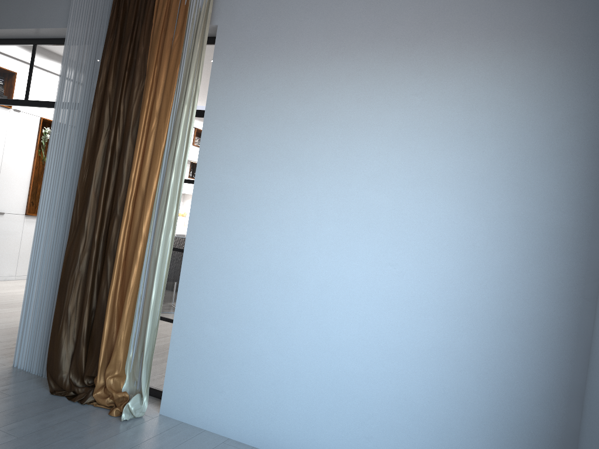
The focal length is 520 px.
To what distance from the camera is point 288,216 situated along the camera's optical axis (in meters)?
3.27

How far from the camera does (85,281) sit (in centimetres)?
370

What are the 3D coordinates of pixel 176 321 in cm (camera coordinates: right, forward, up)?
(-84, 354, -76)

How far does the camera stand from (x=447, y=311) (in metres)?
2.86

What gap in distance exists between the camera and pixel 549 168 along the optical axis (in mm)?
2708

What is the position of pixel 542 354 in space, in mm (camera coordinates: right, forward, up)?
(1244, 2655, -736)

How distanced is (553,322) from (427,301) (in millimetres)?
632

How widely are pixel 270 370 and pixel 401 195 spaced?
1.35 meters

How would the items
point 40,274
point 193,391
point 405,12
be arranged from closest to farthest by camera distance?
point 405,12
point 193,391
point 40,274

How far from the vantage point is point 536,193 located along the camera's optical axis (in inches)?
107

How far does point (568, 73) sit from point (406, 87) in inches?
33.4

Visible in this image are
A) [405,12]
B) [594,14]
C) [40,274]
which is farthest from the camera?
[40,274]

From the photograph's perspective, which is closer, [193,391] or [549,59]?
[549,59]

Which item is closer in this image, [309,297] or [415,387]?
[415,387]

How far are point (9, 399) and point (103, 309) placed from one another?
2.62 ft

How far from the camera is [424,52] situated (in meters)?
3.01

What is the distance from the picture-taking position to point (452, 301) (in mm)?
2847

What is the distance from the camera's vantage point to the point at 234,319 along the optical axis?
11.0 ft

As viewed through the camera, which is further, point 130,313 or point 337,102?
point 130,313

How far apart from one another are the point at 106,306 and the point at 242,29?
2137mm

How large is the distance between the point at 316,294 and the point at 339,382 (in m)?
0.53

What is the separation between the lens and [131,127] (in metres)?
3.69

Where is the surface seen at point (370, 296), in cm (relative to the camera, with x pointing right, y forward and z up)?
(41, 303, -50)
